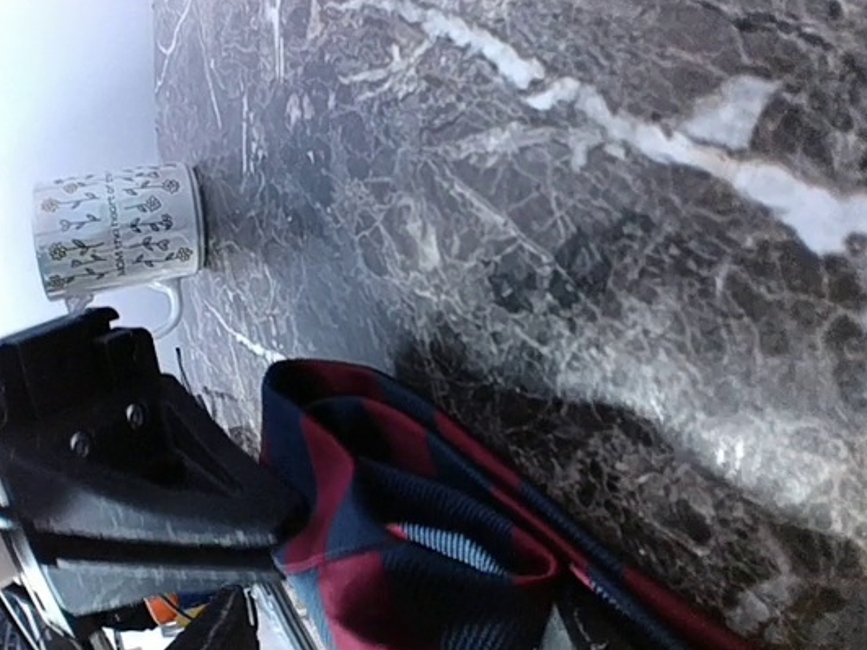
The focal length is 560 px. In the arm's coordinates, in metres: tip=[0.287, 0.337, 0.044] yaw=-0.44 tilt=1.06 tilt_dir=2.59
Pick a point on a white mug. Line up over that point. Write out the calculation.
White mug: pixel (123, 228)
Spot straight below the gripper: (397, 614)
Error right in the picture ≈ -0.319 m
Error up in the picture ≈ 0.032 m
Picture right, in the arm's axes = (cos(yaw), sin(yaw)) = (cos(-0.44), sin(-0.44)) = (0.905, -0.426)
Picture up, in the arm's axes = (-sin(yaw), cos(yaw)) = (0.426, 0.905)
Move = error right * picture right + error up * picture up = -0.319 * (0.905, -0.426) + 0.032 * (0.426, 0.905) = (-0.275, 0.165) m
Goal = tip + move = (0.287, 0.337) + (-0.275, 0.165) = (0.012, 0.502) m
Length of the move = sqrt((-0.275)^2 + 0.165^2) = 0.321 m
Lined up before the move (within 0.02 m)? 0.321 >= 0.02, so no
